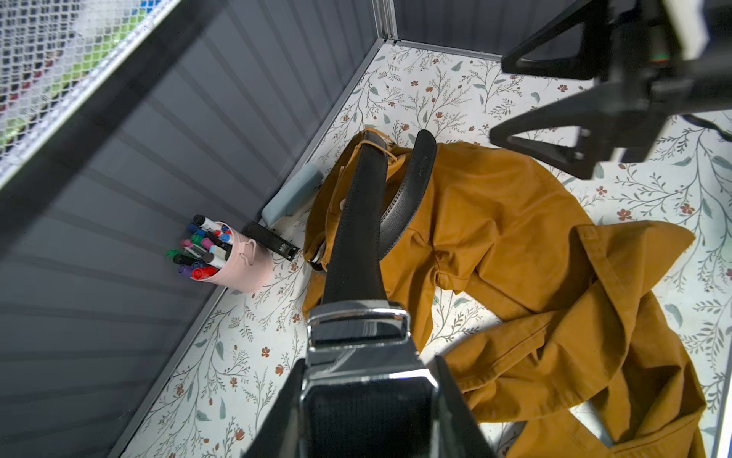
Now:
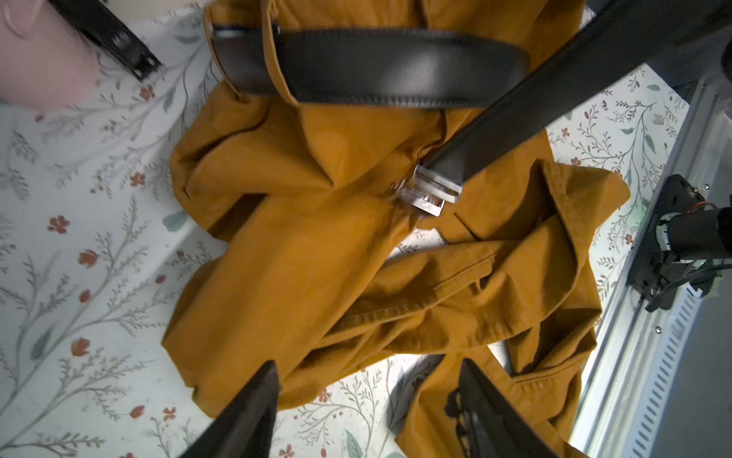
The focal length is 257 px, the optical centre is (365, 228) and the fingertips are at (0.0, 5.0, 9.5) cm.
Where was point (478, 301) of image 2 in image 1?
[542, 371]
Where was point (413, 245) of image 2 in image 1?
[475, 327]
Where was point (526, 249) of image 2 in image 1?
[573, 317]
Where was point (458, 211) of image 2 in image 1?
[506, 292]
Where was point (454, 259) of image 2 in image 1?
[508, 336]
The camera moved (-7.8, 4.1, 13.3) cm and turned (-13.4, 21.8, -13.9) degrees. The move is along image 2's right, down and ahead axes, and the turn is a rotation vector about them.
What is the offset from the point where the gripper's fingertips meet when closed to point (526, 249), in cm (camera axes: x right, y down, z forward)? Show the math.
In image 1: (573, 317)
Lens distortion: small
With the camera's turn undone = (573, 317) rotated by (13.4, -21.8, 13.9) degrees = (424, 270)
Disparity in x = 424 − 526 = -102 px
Pixels from centre = 424 − 365 = 59 px
Depth = (focal length × move right − pixels from centre × move ahead) ÷ disparity = (257 × (-7.8) − 59 × 13.3) ÷ (-102) = (-2004.6 − 784.7) ÷ (-102) = -2789.3 ÷ (-102) = 27.3 cm
Right of the camera = (x − centre x) × depth ÷ focal length = (526 − 365) × 27.3 ÷ 257 = 17.1 cm
Down from the camera = (y − centre y) × depth ÷ focal length = (249 − 228) × 27.3 ÷ 257 = 2.2 cm
From the fingertips = (right, down, depth) − fingertips = (17.1, 2.2, 27.3) − (0.0, 5.0, 9.5) = (17.1, -2.8, 17.8) cm
Would the fingertips close on that exact spot? no
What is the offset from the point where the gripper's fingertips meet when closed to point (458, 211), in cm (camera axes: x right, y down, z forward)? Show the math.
In image 1: (506, 292)
Lens distortion: small
With the camera's turn undone = (506, 292) rotated by (13.4, -21.8, 13.9) degrees = (385, 243)
Disparity in x = 385 − 458 = -73 px
Pixels from centre = 385 − 365 = 20 px
Depth = (focal length × move right − pixels from centre × move ahead) ÷ disparity = (257 × (-7.8) − 20 × 13.3) ÷ (-73) = (-2004.6 − 266) ÷ (-73) = -2270.6 ÷ (-73) = 31.1 cm
Right of the camera = (x − centre x) × depth ÷ focal length = (458 − 365) × 31.1 ÷ 257 = 11.3 cm
Down from the camera = (y − centre y) × depth ÷ focal length = (211 − 228) × 31.1 ÷ 257 = -2.1 cm
From the fingertips = (right, down, depth) − fingertips = (11.3, -2.1, 31.1) − (0.0, 5.0, 9.5) = (11.3, -7.1, 21.6) cm
Would the fingertips close on that exact spot? no
